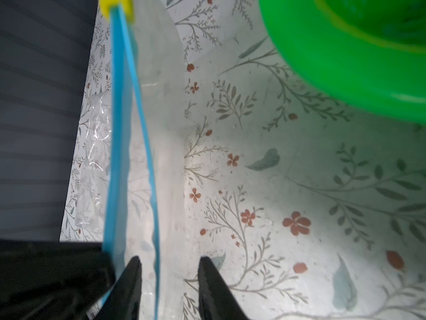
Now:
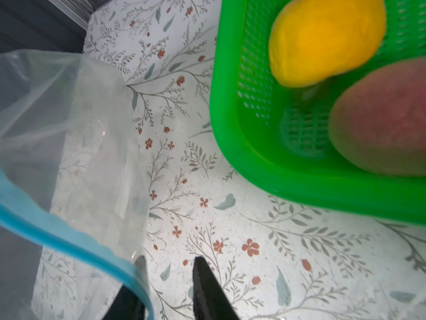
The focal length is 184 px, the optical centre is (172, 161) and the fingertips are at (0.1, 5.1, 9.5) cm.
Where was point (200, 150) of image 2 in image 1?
[234, 90]
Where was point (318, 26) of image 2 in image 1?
out of view
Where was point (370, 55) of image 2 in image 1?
out of view
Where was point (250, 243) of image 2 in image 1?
[296, 218]
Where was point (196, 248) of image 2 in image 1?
[217, 217]
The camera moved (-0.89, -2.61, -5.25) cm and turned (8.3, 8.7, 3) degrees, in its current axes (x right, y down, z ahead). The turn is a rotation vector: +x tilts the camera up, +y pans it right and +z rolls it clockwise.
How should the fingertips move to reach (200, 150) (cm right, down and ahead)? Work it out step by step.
Same point in image 1: (234, 90)
Lens distortion: small, but non-square pixels can throw off triangulation
Depth ≈ 24.8 cm
Right of the camera ≈ 3.9 cm
Down from the camera ≈ -1.4 cm
Offset = (right, down, depth) - fingertips = (3.9, -1.4, 24.8) - (0.1, 5.1, 9.5) = (3.8, -6.5, 15.3) cm
Between the fingers? no
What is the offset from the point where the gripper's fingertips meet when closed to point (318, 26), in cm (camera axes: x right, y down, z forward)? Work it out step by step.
Same point in image 1: out of view, so can't triangulate
Depth ≈ 13.1 cm
Right of the camera ≈ 10.5 cm
Down from the camera ≈ -8.9 cm
Offset = (right, down, depth) - fingertips = (10.5, -8.9, 13.1) - (0.1, 5.1, 9.5) = (10.4, -14.0, 3.6) cm
Between the fingers? no
